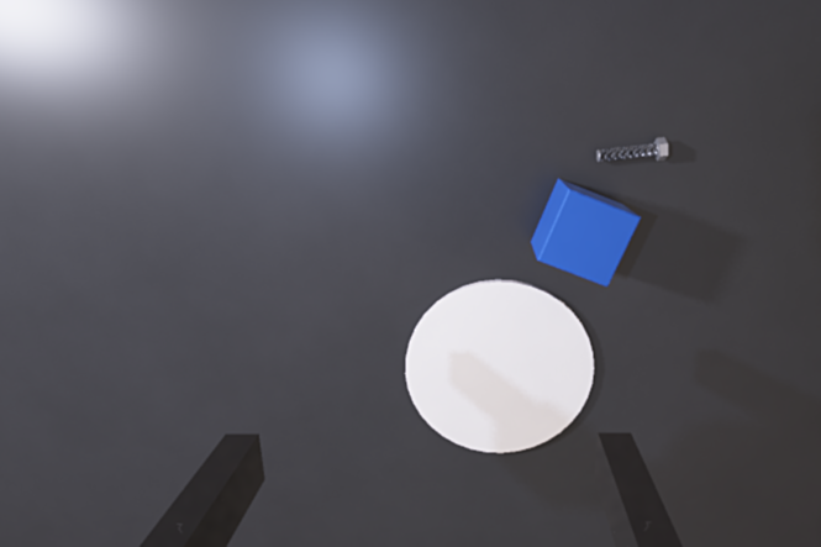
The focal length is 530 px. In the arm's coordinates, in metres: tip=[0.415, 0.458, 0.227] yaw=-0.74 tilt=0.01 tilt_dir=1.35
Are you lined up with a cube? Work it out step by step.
Cube: pixel (583, 232)
Going straight down, the gripper lands at: (455, 284)
Gap right in the picture ~ 0.060 m
Gap up in the picture ~ 0.036 m
Picture right, in the arm's axes = (cos(yaw), sin(yaw)) = (cos(-0.74), sin(-0.74)) = (0.738, -0.674)
Picture up, in the arm's axes = (-sin(yaw), cos(yaw)) = (0.674, 0.738)
Move = gap right * picture right + gap up * picture up = 0.060 * (0.738, -0.674) + 0.036 * (0.674, 0.738) = (0.069, -0.014) m
New position = tip + move = (0.415, 0.458) + (0.069, -0.014) = (0.484, 0.444) m
Distance to move = sqrt(0.069**2 + (-0.014)**2) = 0.070 m
Lined up (within 0.02 m)? 0.070 >= 0.02, so no
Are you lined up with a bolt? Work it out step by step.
Bolt: pixel (636, 151)
Going straight down, the gripper lands at: (455, 284)
Gap right in the picture ~ 0.088 m
Gap up in the picture ~ 0.068 m
Picture right, in the arm's axes = (cos(yaw), sin(yaw)) = (cos(-0.74), sin(-0.74)) = (0.738, -0.674)
Picture up, in the arm's axes = (-sin(yaw), cos(yaw)) = (0.674, 0.738)
Move = gap right * picture right + gap up * picture up = 0.088 * (0.738, -0.674) + 0.068 * (0.674, 0.738) = (0.111, -0.009) m
New position = tip + move = (0.415, 0.458) + (0.111, -0.009) = (0.526, 0.449) m
Distance to move = sqrt(0.111**2 + (-0.009)**2) = 0.111 m
Lined up (within 0.02 m)? 0.111 >= 0.02, so no
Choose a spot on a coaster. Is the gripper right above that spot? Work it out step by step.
Coaster: pixel (499, 366)
Going straight down, the gripper lands at: (455, 284)
Gap right in the picture ~ 0.023 m
Gap up in the picture ~ -0.045 m
Picture right, in the arm's axes = (cos(yaw), sin(yaw)) = (cos(-0.74), sin(-0.74)) = (0.738, -0.674)
Picture up, in the arm's axes = (-sin(yaw), cos(yaw)) = (0.674, 0.738)
Move = gap right * picture right + gap up * picture up = 0.023 * (0.738, -0.674) + (-0.045) * (0.674, 0.738) = (-0.013, -0.049) m
New position = tip + move = (0.415, 0.458) + (-0.013, -0.049) = (0.402, 0.409) m
Distance to move = sqrt((-0.013)**2 + (-0.049)**2) = 0.051 m
Lined up (within 0.02 m)? 0.051 >= 0.02, so no
